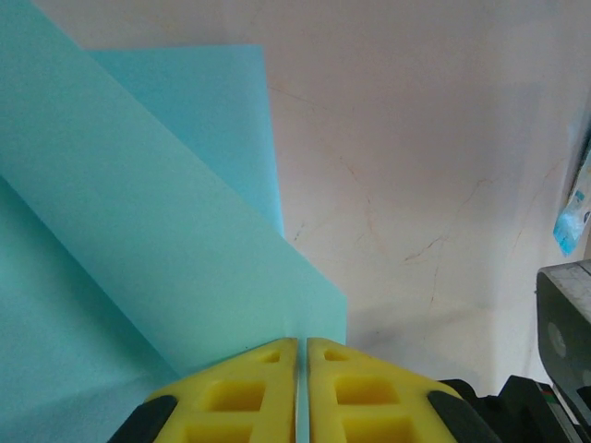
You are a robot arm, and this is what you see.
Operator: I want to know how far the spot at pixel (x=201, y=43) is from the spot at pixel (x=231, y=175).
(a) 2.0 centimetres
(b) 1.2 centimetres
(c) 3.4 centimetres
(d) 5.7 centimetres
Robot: c
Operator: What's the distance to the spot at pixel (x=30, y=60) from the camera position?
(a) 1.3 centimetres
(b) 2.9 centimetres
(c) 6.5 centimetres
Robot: c
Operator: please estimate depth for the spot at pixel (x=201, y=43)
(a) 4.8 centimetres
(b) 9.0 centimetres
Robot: b
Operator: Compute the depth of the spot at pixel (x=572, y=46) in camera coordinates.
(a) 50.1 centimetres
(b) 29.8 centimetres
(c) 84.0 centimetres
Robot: b
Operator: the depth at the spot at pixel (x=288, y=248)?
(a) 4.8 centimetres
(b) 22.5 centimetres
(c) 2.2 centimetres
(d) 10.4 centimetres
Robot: d
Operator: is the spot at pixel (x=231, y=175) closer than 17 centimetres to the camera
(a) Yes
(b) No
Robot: a
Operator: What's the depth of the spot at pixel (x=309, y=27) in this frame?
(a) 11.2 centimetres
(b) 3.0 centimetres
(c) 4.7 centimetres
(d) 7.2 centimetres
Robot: a
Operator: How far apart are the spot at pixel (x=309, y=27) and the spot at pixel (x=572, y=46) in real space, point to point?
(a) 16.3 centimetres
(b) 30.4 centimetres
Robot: b
